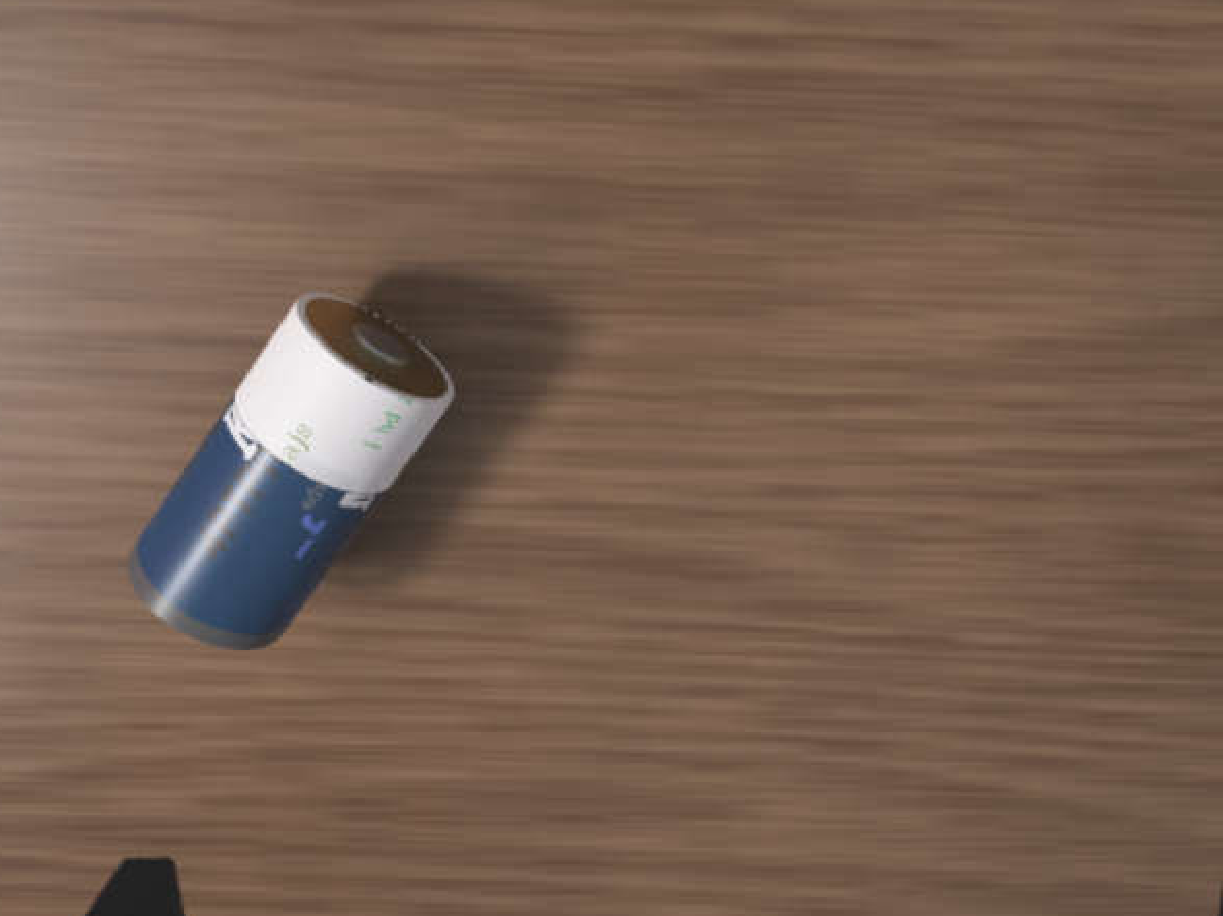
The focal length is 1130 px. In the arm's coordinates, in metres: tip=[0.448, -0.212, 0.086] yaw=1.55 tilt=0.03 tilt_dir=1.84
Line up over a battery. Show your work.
Battery: at (287, 473)
Spot straight below the gripper: (675, 395)
Gap right in the image ≈ -0.069 m
Gap up in the image ≈ -0.002 m
Image right, in the arm's axes = (cos(yaw), sin(yaw)) = (cos(1.55), sin(1.55)) = (0.021, 1.000)
Image up, in the arm's axes = (-sin(yaw), cos(yaw)) = (-1.000, 0.021)
Move = gap right × image right + gap up × image up = -0.069 × (0.021, 1.000) + (-0.002) × (-1.000, 0.021) = (0.001, -0.069) m
Target = tip + move = (0.448, -0.212) + (0.001, -0.069) = (0.449, -0.281) m
Length of the move = √(0.001² + (-0.069)²) = 0.069 m
Already lined up (within 0.02 m)? 0.069 ≥ 0.02, so no
